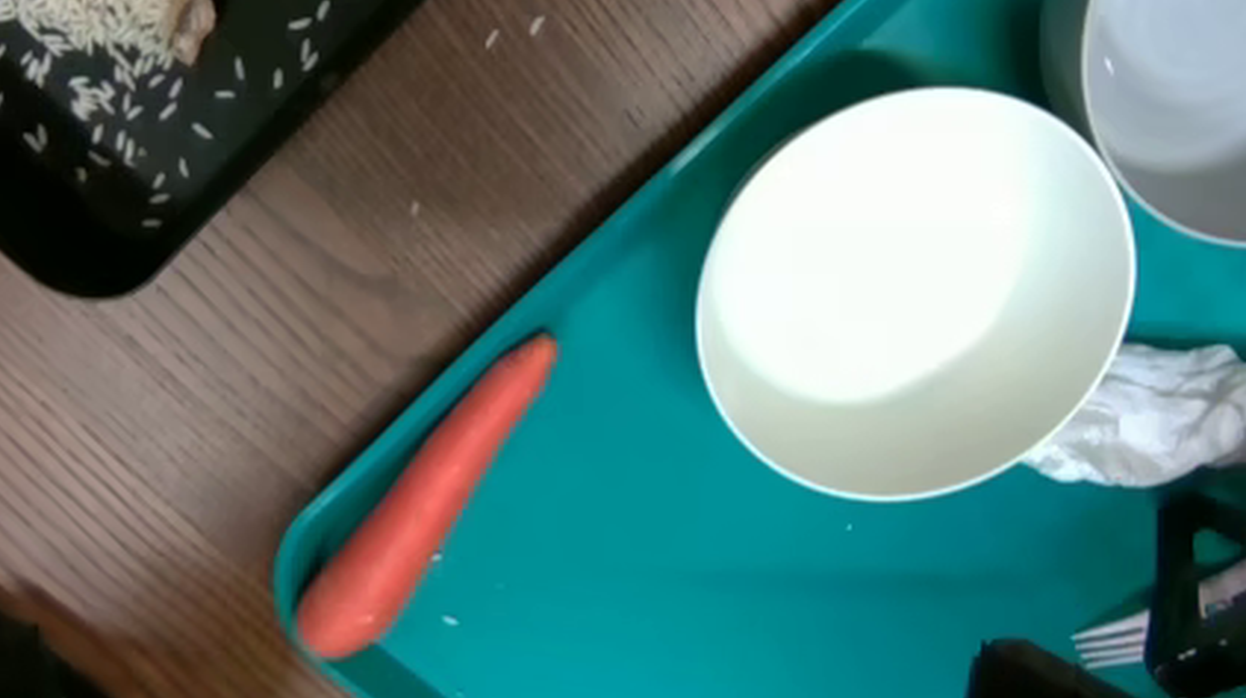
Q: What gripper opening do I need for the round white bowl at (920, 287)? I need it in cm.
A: 11.9cm.
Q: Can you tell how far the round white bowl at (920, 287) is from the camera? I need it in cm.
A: 30.1cm.
